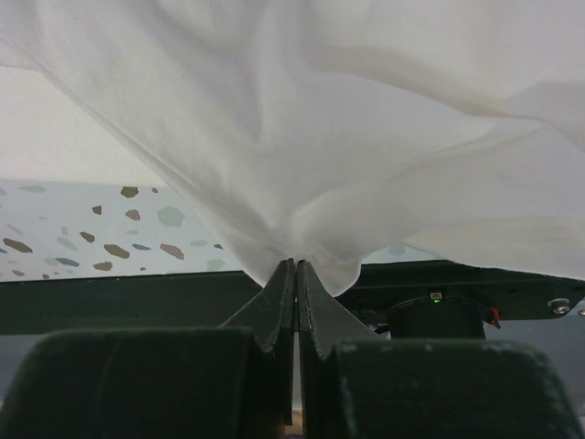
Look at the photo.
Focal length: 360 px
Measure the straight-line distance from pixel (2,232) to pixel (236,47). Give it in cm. roughly 21.8 centimetres
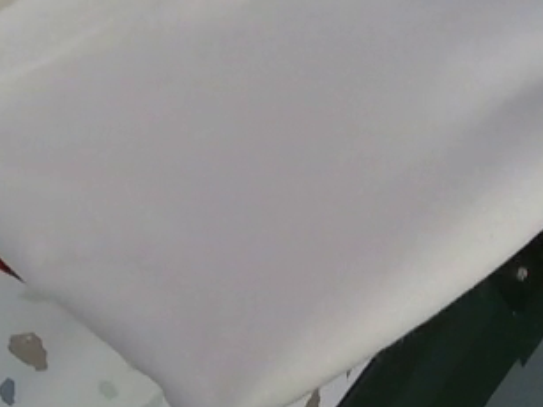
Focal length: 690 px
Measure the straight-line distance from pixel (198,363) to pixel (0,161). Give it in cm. roughly 12.1 centimetres
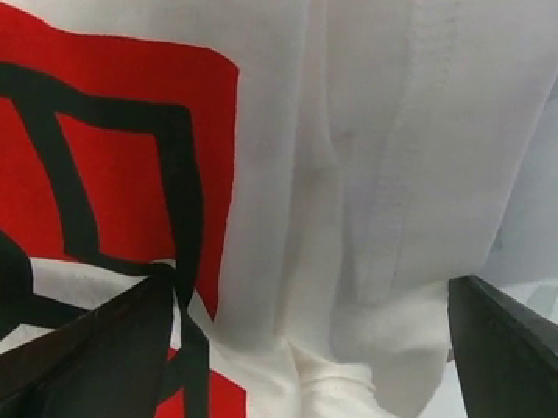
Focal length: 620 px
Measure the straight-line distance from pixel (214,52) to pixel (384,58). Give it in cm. roughly 3.1 centimetres
